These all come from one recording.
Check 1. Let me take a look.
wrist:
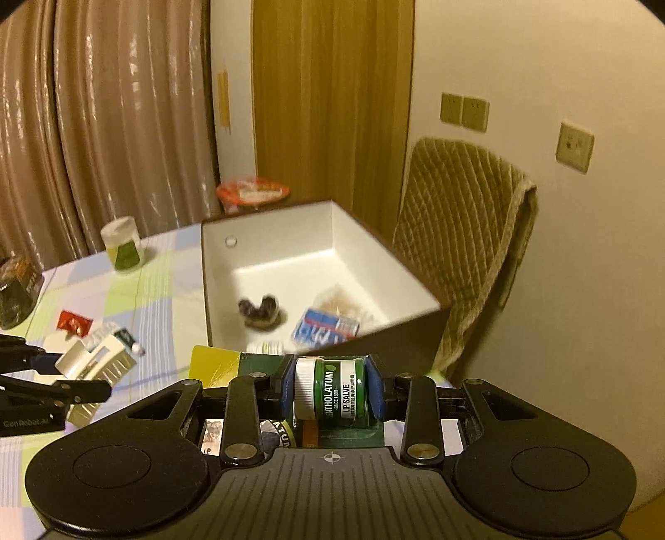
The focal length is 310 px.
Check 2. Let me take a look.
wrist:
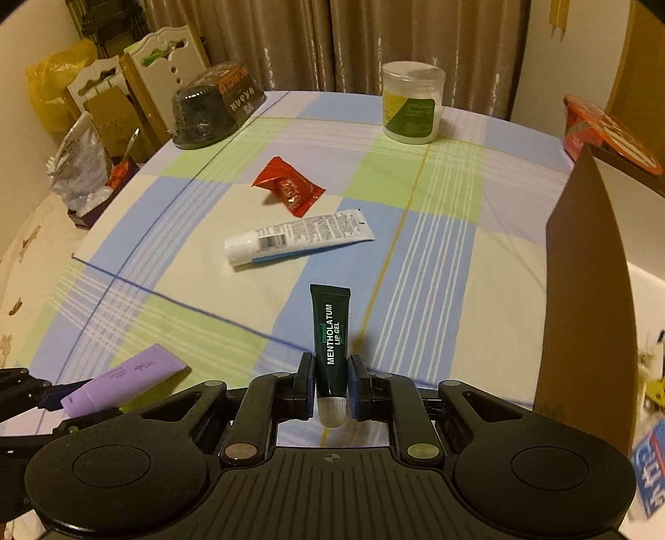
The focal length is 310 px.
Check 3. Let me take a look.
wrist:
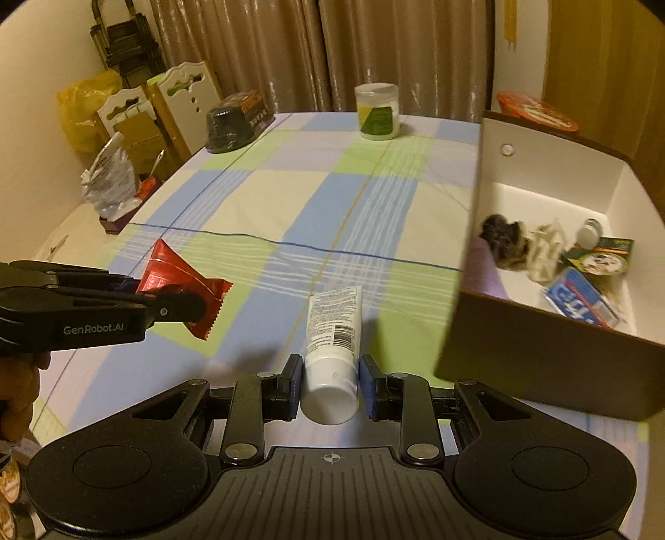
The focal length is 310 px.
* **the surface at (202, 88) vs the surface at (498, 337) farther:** surface at (202, 88)
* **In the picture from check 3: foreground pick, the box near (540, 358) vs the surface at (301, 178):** box near (540, 358)
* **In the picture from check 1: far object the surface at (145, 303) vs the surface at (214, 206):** surface at (214, 206)
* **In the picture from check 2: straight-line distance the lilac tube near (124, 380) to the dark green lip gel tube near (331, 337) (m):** 0.169
